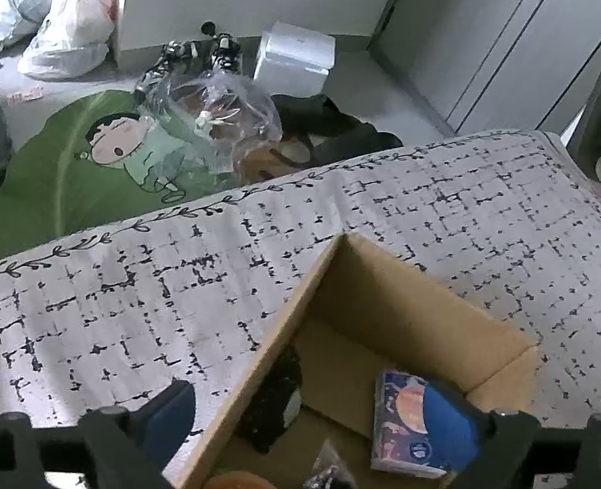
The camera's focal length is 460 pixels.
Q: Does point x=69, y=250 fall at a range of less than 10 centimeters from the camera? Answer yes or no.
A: no
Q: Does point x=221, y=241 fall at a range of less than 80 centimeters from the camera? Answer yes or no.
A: yes
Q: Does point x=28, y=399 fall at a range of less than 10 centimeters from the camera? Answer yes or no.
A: no
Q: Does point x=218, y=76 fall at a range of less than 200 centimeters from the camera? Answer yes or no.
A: yes
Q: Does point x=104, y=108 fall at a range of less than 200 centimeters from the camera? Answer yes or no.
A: yes
